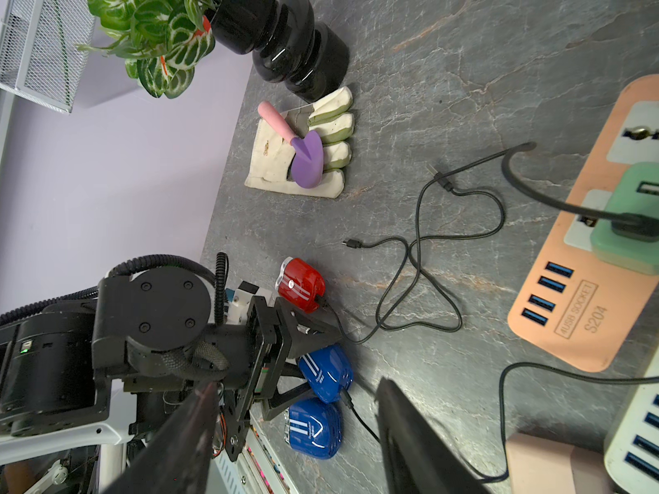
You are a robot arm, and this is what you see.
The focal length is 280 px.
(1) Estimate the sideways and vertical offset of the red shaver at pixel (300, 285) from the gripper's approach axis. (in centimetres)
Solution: 0.6 right; 11.4 down
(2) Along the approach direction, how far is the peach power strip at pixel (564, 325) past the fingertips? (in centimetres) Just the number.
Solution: 6.6
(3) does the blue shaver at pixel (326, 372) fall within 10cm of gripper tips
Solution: No
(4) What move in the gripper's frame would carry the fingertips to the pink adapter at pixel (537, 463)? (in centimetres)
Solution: 14.7 right; 10.0 down; 3.2 forward
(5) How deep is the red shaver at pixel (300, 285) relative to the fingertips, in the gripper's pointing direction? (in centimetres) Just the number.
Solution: 22.4
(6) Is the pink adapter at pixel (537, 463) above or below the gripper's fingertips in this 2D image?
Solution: Below
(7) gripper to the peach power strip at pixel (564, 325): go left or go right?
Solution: right
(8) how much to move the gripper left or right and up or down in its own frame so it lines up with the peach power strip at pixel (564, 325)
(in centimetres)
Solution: 16.2 right; 3.0 down
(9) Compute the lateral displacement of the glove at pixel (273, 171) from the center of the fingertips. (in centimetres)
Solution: 3.8 left
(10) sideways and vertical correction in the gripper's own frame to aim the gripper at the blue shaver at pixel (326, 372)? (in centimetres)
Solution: 3.3 right; 15.3 down
